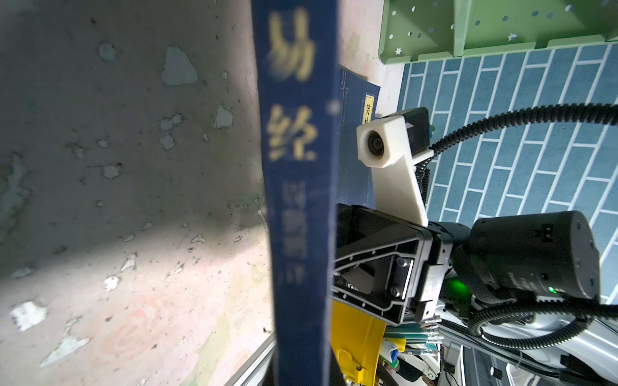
**Question:** Guess how far point [524, 30] is from the lens. Use cm. Leave out the unit.
**Answer:** 29.2

**Question:** Guess how far point [47, 254] is from the lens. Use cm. Leave out the unit.
**Answer:** 8.9

**Question:** Guess how far point [228, 248] is from the lens. Use cm. Leave out the unit.
**Answer:** 17.4

**Question:** Guess how far point [47, 95] is from the lens. Use cm. Leave out the unit.
**Answer:** 8.0

**Question:** Guess how far point [62, 365] is from the lens. Use cm. Leave out the unit.
**Answer:** 10.1

